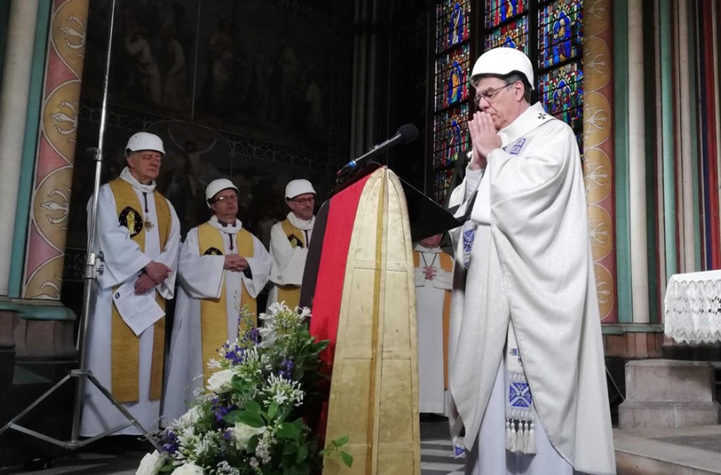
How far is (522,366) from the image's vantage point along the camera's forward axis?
7.47 feet

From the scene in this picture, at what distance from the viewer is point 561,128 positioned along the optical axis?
8.14 feet

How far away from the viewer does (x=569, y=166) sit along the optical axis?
2398 mm

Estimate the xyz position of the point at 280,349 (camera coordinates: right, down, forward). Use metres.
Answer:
(-0.26, 0.36, 2.27)

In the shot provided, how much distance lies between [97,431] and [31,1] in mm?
3236

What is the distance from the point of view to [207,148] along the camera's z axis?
9.54 meters

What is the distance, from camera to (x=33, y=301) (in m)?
5.02

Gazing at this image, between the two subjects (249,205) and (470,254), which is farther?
(249,205)

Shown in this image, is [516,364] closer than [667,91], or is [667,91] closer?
[516,364]

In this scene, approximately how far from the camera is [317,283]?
2.65 m

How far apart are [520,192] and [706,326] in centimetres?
294

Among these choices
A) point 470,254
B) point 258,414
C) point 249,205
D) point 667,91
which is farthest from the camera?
point 249,205

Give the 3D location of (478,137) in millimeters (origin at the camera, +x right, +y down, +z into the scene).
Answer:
(428, -362, 2523)

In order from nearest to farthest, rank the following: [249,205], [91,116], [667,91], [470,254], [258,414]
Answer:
[258,414] < [470,254] < [667,91] < [91,116] < [249,205]

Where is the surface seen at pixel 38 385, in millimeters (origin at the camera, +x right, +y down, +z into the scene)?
(-2216, 1020, 4809)

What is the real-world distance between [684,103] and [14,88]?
19.4ft

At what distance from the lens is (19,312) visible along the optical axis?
16.1 feet

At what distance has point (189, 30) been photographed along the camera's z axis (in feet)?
31.5

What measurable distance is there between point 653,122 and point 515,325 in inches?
218

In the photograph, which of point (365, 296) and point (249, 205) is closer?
point (365, 296)

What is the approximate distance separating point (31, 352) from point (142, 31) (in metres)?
5.55

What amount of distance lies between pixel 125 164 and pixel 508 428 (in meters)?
7.26

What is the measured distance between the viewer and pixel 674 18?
23.1ft
